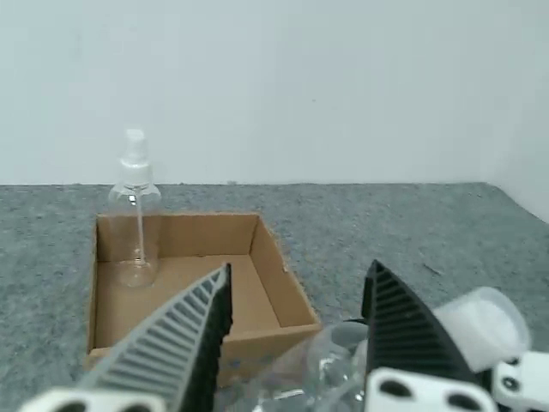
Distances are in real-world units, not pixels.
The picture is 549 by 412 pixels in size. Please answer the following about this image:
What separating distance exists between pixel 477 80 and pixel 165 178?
1.695 ft

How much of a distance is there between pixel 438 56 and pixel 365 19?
147mm

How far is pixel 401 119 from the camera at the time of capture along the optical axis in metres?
0.62

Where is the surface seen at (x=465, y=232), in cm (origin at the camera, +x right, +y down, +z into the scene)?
(29.2, 3.6, 59.1)

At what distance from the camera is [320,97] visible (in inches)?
21.29

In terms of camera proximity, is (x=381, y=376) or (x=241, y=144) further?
(x=241, y=144)

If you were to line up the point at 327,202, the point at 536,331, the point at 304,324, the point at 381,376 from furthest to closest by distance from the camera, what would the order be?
the point at 327,202 > the point at 536,331 > the point at 304,324 > the point at 381,376

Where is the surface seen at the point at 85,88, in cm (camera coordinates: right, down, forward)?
(-20.6, -13.1, 42.7)

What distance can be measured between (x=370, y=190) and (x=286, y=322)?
0.36m

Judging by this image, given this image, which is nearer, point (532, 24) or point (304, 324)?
point (304, 324)

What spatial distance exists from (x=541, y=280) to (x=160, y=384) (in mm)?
590

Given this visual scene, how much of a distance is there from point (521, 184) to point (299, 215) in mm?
486

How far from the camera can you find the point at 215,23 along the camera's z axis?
0.44m

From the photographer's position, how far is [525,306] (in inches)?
18.20

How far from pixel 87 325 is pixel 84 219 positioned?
0.20 m

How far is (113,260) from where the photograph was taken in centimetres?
35.4

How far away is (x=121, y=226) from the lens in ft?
1.05

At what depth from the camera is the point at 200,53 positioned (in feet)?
1.48

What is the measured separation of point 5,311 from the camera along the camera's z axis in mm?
305

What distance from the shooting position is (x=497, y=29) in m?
0.59

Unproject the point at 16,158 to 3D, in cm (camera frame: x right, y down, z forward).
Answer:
(-29.1, -5.7, 44.0)

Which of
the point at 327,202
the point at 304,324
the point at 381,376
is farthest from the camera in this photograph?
the point at 327,202

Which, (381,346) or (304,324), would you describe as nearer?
(381,346)
